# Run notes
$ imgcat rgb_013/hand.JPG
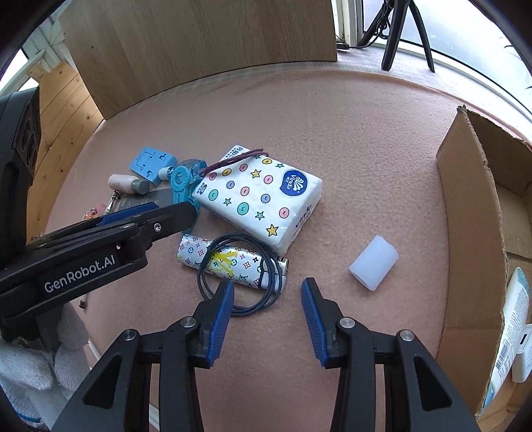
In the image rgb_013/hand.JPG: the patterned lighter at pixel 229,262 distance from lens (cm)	13.1
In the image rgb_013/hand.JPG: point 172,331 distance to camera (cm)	6.8
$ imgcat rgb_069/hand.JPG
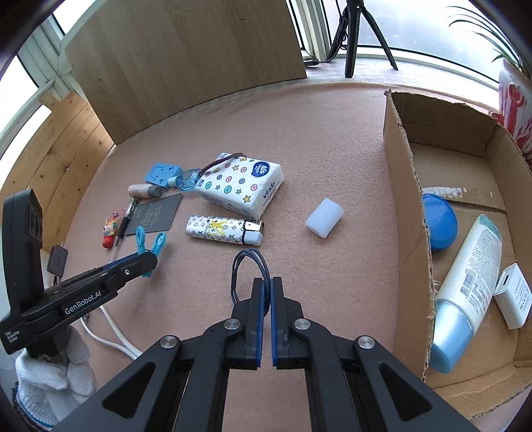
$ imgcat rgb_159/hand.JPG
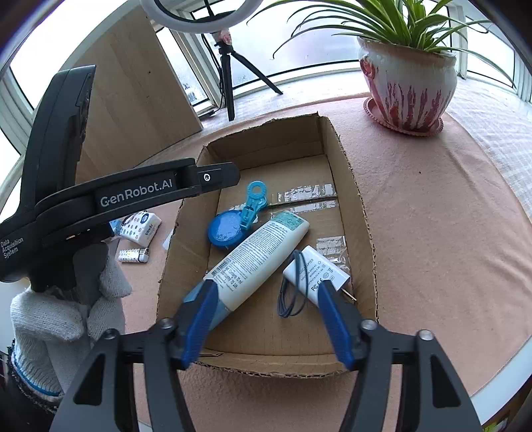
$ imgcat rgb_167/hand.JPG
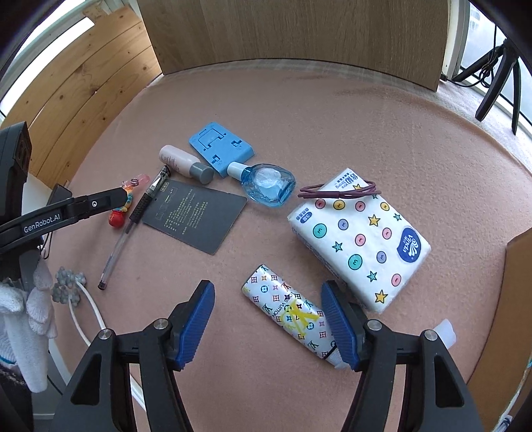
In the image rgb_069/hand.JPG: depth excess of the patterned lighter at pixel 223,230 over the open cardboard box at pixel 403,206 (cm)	5.6
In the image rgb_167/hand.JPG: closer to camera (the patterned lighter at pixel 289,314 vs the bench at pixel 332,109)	patterned lighter
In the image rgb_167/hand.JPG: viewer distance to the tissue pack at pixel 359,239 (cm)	10.1
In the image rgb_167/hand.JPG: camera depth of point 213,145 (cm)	18.0
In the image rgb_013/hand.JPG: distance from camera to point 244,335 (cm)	12.2
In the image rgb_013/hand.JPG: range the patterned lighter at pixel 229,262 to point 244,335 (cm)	4.9
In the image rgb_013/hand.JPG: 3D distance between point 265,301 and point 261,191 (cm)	6.7
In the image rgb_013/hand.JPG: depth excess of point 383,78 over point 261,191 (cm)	6.5
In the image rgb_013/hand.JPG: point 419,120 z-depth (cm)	15.6
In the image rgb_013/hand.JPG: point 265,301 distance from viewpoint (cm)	12.1
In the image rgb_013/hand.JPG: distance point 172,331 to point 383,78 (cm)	33.9
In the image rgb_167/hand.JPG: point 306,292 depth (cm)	12.4
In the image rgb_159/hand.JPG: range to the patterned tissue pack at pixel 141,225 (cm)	28.0
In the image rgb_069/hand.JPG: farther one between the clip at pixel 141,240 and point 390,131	clip at pixel 141,240
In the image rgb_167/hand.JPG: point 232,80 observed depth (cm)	23.8
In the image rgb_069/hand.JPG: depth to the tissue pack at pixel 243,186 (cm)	17.7
